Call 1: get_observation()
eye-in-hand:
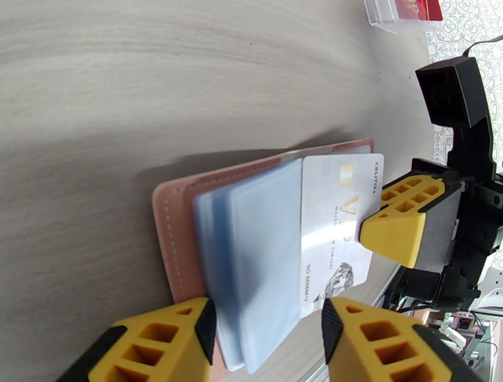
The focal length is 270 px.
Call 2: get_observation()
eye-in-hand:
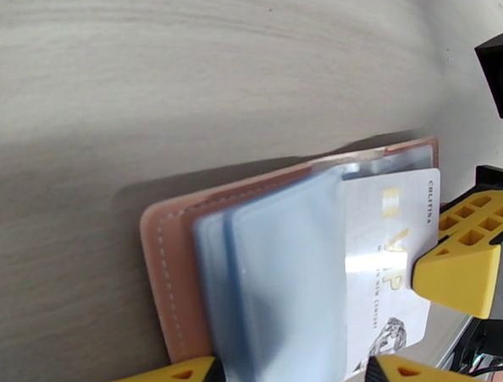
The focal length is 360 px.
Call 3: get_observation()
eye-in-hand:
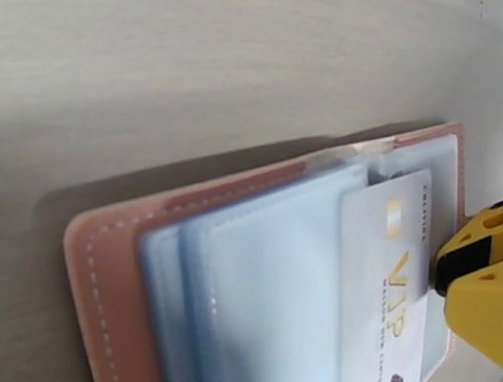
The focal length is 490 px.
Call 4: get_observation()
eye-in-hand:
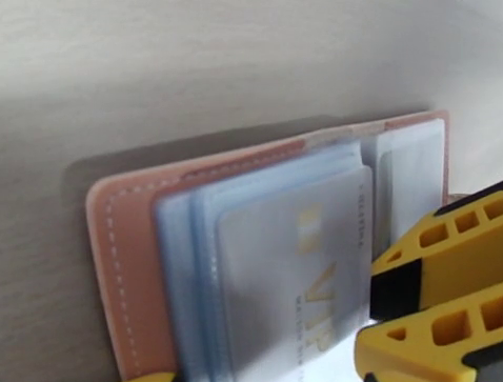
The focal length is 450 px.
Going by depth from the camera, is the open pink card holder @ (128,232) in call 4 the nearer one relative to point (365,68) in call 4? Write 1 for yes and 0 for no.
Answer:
1
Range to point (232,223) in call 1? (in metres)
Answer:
0.086
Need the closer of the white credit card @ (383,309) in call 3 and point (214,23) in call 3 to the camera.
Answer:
point (214,23) in call 3
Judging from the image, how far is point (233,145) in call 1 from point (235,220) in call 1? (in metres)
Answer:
0.030
